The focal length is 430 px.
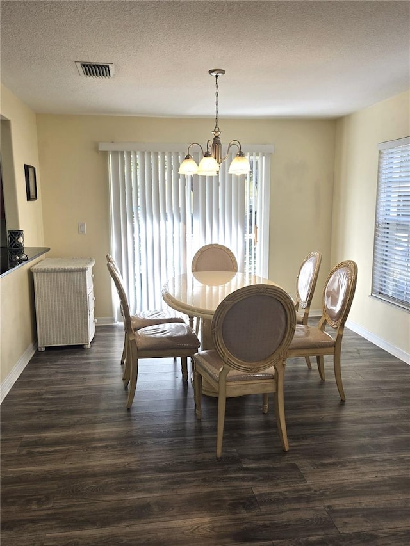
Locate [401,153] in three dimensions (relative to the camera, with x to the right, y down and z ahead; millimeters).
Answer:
(1771, -1077, 3842)

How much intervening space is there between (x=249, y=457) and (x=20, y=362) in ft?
7.25

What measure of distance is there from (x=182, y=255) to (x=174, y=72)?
2.31 m

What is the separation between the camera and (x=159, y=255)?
4969 mm

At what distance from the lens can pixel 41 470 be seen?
90.3 inches

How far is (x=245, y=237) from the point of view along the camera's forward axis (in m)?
5.10

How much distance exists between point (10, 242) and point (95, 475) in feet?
6.47

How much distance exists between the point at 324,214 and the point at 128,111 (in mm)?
2555

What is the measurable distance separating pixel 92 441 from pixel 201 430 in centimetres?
67

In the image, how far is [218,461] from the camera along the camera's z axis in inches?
93.3

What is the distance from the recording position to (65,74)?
3096mm

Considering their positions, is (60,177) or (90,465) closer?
(90,465)

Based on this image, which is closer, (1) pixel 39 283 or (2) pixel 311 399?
(2) pixel 311 399

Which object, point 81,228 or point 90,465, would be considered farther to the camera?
point 81,228

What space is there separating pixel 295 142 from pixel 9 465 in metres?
4.27

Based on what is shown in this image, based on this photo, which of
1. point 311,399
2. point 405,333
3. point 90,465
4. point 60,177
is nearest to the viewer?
point 90,465

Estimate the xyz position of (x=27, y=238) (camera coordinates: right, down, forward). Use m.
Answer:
(-1.68, -0.33, 4.03)

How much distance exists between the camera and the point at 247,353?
2344 mm

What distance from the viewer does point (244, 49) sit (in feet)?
8.52

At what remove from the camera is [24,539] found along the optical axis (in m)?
1.82

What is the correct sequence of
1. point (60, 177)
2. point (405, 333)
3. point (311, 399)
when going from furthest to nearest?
1. point (60, 177)
2. point (405, 333)
3. point (311, 399)

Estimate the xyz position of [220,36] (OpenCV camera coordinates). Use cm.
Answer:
(8, -132, 238)

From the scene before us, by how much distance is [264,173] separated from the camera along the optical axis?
16.4 feet
